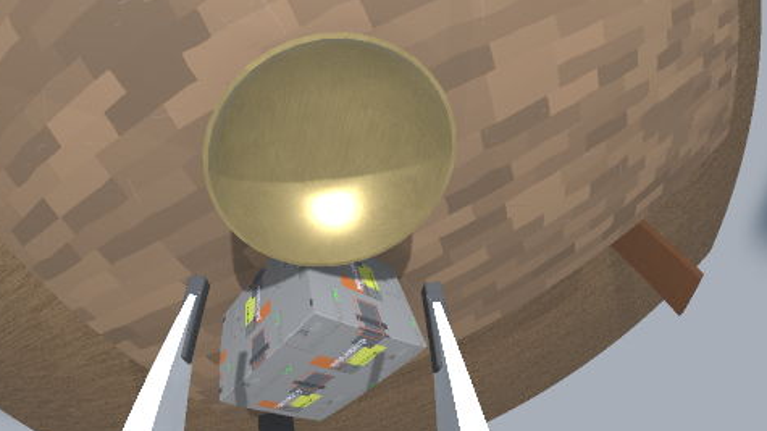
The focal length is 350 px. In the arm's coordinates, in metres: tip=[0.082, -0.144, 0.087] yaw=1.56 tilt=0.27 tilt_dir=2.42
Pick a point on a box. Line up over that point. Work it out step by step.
Box: at (314, 338)
Going straight down, the gripper lands at: (291, 149)
Gap right in the picture: about 0.004 m
Gap up in the picture: about -0.093 m
Picture right, in the arm's axes = (cos(yaw), sin(yaw)) = (cos(1.56), sin(1.56)) = (0.011, 1.000)
Picture up, in the arm's axes = (-sin(yaw), cos(yaw)) = (-1.000, 0.011)
Move = gap right * picture right + gap up * picture up = 0.004 * (0.011, 1.000) + (-0.093) * (-1.000, 0.011) = (0.093, 0.003) m
Goal = tip + move = (0.082, -0.144) + (0.093, 0.003) = (0.175, -0.141) m
Distance to move = sqrt(0.093^2 + 0.003^2) = 0.093 m
Already lined up (within 0.02 m)? 0.093 >= 0.02, so no
